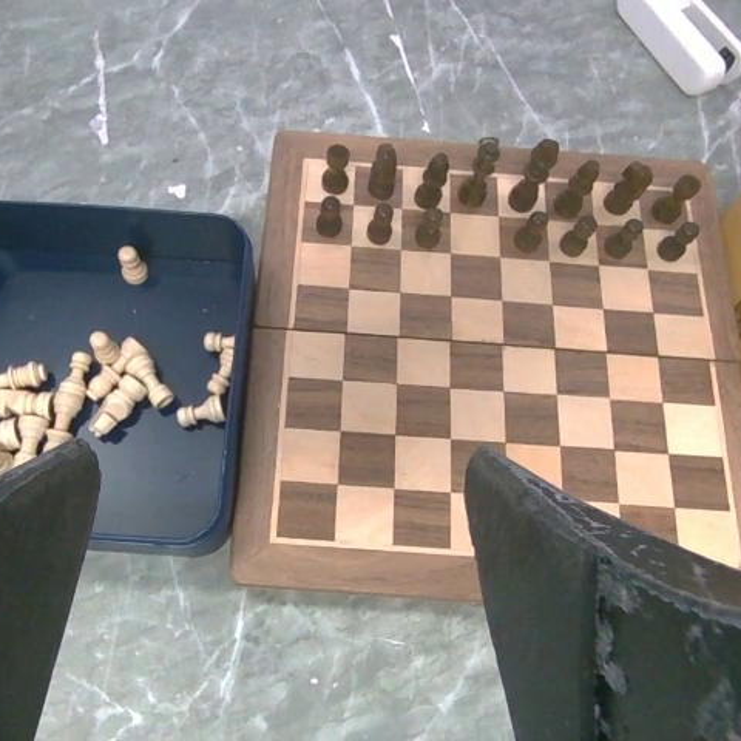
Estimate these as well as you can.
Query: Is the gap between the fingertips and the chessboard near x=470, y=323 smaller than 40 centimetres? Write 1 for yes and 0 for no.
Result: 1
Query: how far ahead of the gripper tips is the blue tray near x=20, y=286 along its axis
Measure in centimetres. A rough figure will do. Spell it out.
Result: twenty-three centimetres
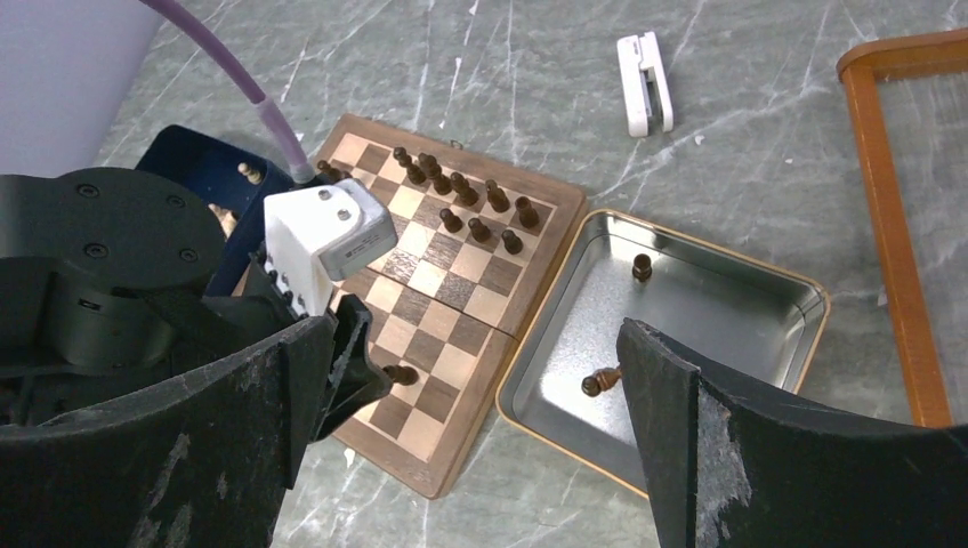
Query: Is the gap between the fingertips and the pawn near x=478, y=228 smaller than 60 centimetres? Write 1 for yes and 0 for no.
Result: 1
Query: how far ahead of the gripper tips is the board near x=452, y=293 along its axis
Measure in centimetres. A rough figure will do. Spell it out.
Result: nineteen centimetres
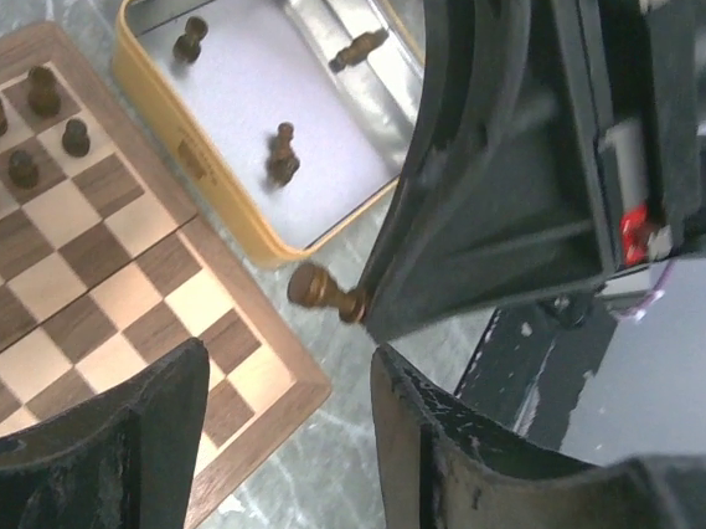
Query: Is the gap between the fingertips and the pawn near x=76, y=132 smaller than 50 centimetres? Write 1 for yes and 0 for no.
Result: 1
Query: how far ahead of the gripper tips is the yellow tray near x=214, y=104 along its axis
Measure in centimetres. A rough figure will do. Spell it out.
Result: twenty-five centimetres
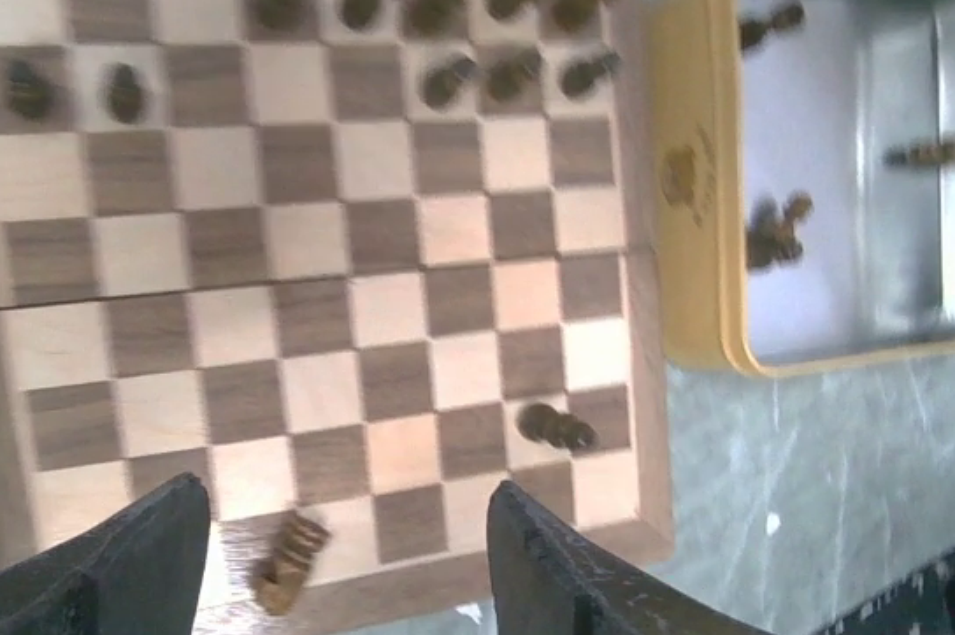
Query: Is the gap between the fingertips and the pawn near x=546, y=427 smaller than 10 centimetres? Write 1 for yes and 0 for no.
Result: 0
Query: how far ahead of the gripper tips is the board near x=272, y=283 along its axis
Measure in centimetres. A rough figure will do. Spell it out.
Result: fourteen centimetres
